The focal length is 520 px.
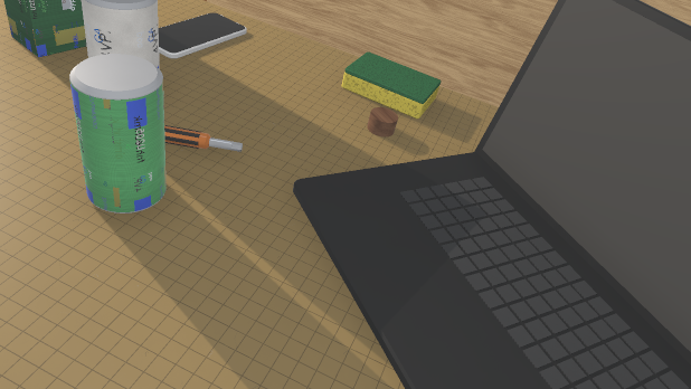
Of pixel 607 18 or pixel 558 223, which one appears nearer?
pixel 607 18

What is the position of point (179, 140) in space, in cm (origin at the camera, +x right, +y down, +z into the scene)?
(-16.8, -5.5, 52.6)

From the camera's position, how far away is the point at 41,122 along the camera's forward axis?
523 mm

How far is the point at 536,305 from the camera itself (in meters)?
0.444

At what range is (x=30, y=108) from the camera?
53.6 centimetres

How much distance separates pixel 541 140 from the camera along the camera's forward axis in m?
0.535

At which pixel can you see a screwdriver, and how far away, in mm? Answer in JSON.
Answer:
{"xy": [197, 139], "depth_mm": 527}

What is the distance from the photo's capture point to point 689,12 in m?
0.847

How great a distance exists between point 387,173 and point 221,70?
0.275 metres

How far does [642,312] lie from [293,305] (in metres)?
0.304

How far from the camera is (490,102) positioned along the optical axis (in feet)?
3.488

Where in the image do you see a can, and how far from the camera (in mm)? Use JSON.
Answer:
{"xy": [121, 131], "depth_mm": 393}

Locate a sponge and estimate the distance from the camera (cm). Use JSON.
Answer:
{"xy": [391, 84], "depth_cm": 66.7}

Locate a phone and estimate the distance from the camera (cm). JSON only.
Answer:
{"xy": [197, 35], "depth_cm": 71.4}

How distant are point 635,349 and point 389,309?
0.673ft

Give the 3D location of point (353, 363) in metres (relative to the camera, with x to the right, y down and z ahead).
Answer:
(0.006, 0.123, 0.384)

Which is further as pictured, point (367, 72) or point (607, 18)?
point (367, 72)

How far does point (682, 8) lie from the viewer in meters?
0.847

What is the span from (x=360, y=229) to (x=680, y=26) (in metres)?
0.314

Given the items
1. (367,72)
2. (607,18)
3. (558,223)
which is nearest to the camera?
(607,18)

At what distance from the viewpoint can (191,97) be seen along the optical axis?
0.608 m
